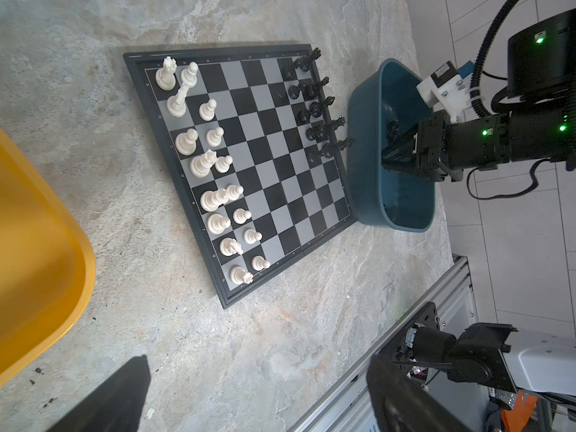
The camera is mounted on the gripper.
The answer for where the board at (297, 200) is vertically in the image relative to the tiny black pawn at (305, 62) is down.
As seen in the photo, from the tiny black pawn the gripper is off to the left.
The sideways direction that takes the gripper away from the board at (297, 200) is left.
